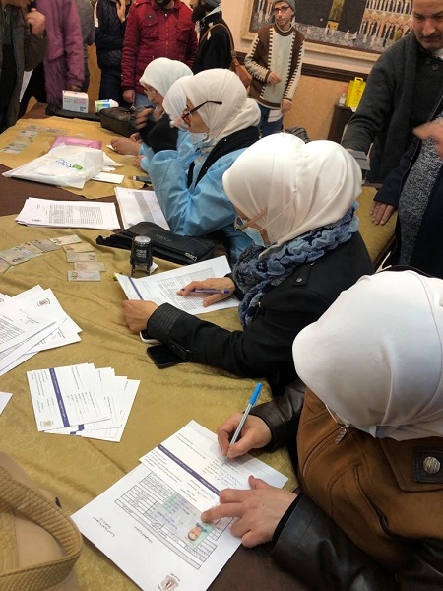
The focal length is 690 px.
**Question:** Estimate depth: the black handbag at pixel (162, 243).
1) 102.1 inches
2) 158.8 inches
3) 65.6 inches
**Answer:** 3) 65.6 inches

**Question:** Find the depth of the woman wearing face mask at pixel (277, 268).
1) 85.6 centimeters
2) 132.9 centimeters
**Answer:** 2) 132.9 centimeters

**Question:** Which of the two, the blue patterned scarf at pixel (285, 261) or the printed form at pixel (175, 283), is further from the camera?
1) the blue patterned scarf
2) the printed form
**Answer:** 2) the printed form

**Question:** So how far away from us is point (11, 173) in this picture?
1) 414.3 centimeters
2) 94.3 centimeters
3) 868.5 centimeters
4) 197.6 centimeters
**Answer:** 4) 197.6 centimeters

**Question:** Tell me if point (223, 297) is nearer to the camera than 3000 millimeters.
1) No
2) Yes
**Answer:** 2) Yes

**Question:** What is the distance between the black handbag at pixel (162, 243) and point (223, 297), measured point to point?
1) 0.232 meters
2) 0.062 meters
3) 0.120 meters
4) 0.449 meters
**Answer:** 1) 0.232 meters

